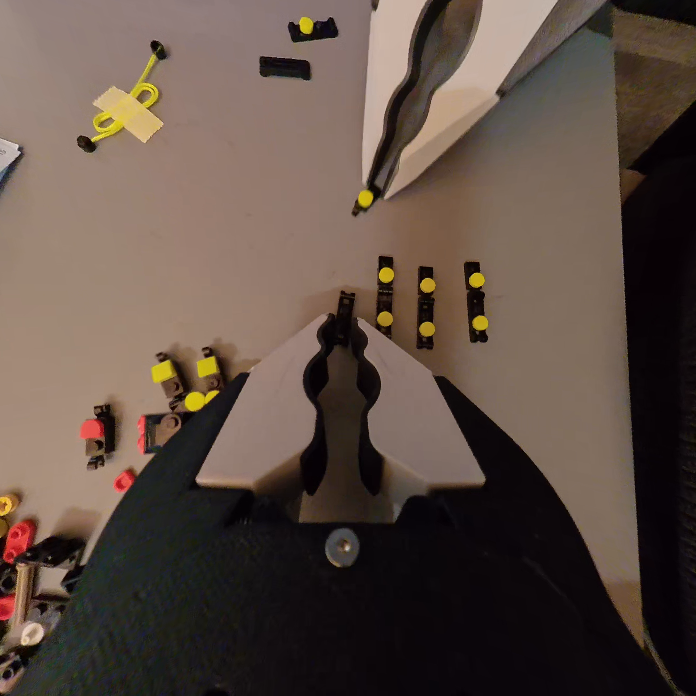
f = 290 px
Query: Who's closer to the camera, the spot at pixel (619, 435) or the spot at pixel (53, 443)?
Result: spot at pixel (53, 443)
Query: Who's farther from the camera here, the spot at pixel (136, 569) or the spot at pixel (337, 228)?
Result: spot at pixel (337, 228)
Query: What distance separates the table near (226, 233) from the camera? [metres] Number only.
Result: 0.157
Query: Estimate, in the real 3D scene, the distance from the table near (226, 233) to the spot at pixel (53, 443). [metres] Number only.
Result: 0.129
